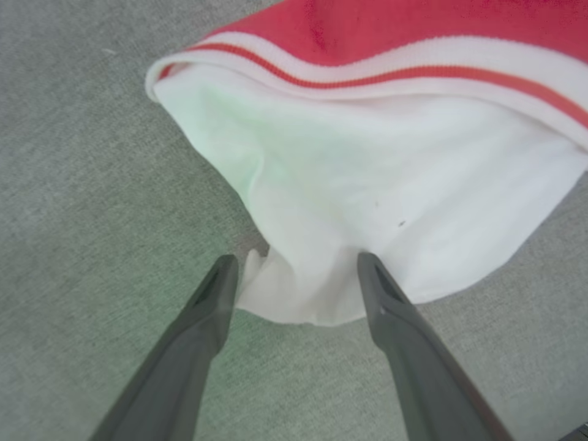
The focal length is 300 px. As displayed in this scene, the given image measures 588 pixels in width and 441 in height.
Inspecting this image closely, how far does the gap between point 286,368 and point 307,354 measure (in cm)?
1.1

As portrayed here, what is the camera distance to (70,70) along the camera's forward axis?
0.387ft

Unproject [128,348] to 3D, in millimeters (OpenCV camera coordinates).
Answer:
(-69, 54, 128)

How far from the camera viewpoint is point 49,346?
127mm

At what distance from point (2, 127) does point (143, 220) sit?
0.070 m

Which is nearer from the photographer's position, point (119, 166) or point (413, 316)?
point (413, 316)

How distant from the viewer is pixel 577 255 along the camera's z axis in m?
0.130

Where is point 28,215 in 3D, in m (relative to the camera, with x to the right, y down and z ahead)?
(-0.108, -0.002, 0.122)

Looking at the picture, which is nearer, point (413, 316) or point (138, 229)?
point (413, 316)

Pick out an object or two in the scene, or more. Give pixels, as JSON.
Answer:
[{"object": "white sleeve", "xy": [377, 184]}]

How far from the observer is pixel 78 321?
0.126 meters

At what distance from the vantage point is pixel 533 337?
13.6 centimetres

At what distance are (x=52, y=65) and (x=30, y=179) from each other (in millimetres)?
47

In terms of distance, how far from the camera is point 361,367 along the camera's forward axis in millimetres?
133

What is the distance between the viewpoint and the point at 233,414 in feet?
0.440

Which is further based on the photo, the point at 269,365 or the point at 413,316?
the point at 269,365

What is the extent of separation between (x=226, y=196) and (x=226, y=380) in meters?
0.079

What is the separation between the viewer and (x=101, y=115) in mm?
119
